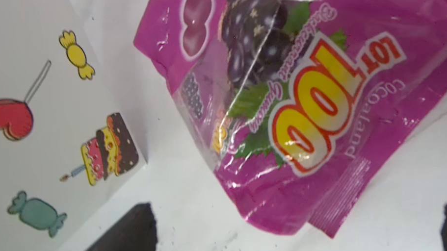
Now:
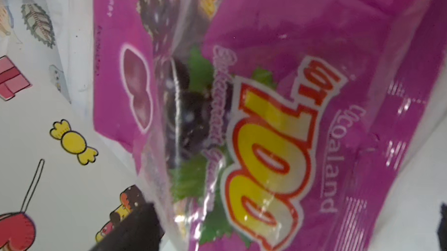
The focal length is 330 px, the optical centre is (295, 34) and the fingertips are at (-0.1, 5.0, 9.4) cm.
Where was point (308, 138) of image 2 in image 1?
[354, 95]
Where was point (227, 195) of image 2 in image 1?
[275, 123]
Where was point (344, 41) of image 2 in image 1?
[422, 29]
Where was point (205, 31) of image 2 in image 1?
out of view
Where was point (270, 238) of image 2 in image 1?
[303, 163]
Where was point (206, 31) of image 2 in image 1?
out of view
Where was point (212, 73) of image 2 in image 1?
[303, 23]
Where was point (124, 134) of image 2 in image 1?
[164, 57]
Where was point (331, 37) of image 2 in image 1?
[414, 24]
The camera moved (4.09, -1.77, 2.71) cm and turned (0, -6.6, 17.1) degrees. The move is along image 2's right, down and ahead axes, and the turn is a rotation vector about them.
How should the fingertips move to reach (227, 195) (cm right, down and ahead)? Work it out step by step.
Same point in image 1: (275, 123)
Lens distortion: small
Without the rotation = (275, 123) rotated by (0, 6.6, -17.1) degrees = (340, 120)
Disparity in x = 340 - 227 = 113 px
Pixels from centre = 340 - 295 = 45 px
Depth = (focal length × move right - pixels from centre × move ahead) / disparity = (330 × 4.09 - 45 × 2.71) / 113 = (1349.7 - 121.95) / 113 = 1227.75 / 113 = 10.9 cm
Right of the camera ≈ -2.2 cm
Down from the camera ≈ 5.0 cm
From the fingertips = (right, down, depth) - fingertips = (-2.2, 5.0, 10.9) - (-0.1, 5.0, 9.4) = (-2.1, 0.0, 1.5) cm
Between the fingers? maybe
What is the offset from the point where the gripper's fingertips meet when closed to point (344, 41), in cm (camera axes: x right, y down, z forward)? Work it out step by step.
Same point in image 1: (422, 29)
Lens distortion: small
Without the rotation = (422, 29) rotated by (0, 6.6, -17.1) degrees = (460, -16)
Disparity in x = 460 - 344 = 116 px
Pixels from centre = 460 - 295 = 165 px
Depth = (focal length × move right - pixels from centre × move ahead) / disparity = (330 × 4.09 - 165 × 2.71) / 116 = (1349.7 - 447.15) / 116 = 902.55 / 116 = 7.8 cm
Right of the camera = (x - centre x) × depth / focal length = (344 - 295) × 7.8 / 330 = 1.2 cm
Down from the camera = (y - centre y) × depth / focal length = (41 - 34) × 7.8 / 330 = 0.2 cm
From the fingertips = (right, down, depth) - fingertips = (1.2, 0.2, 7.8) - (-0.1, 5.0, 9.4) = (1.3, -4.8, -1.6) cm
Between the fingers? no
